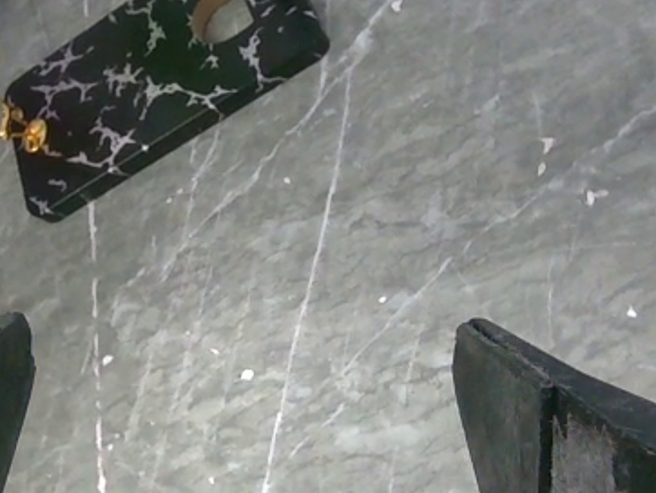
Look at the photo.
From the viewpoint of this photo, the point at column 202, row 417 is 451 millimeters away.
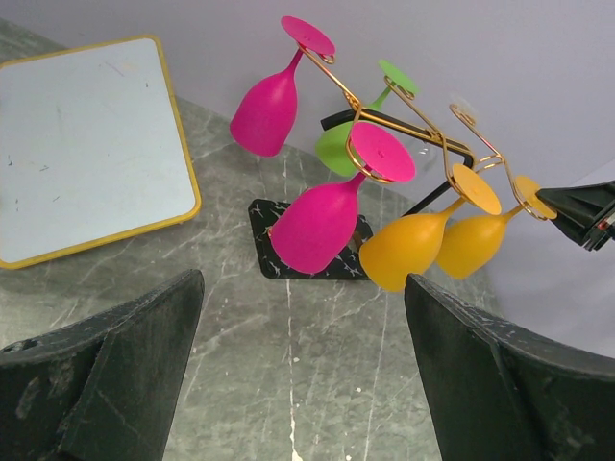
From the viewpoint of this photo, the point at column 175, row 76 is 658 millimeters away.
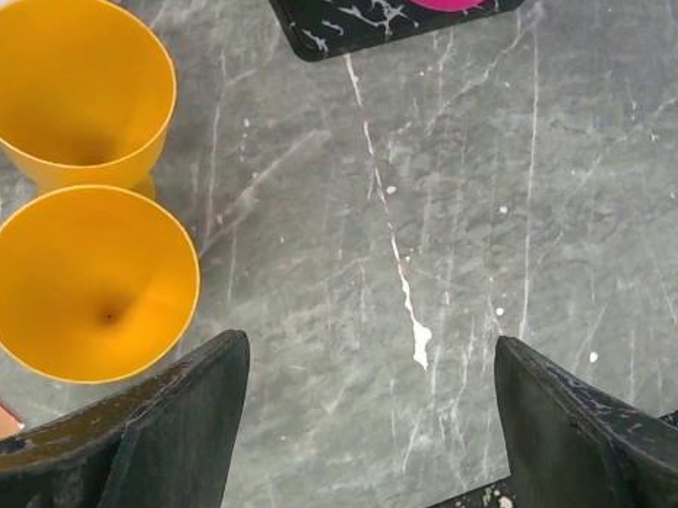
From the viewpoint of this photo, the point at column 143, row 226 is 273 millimeters away.
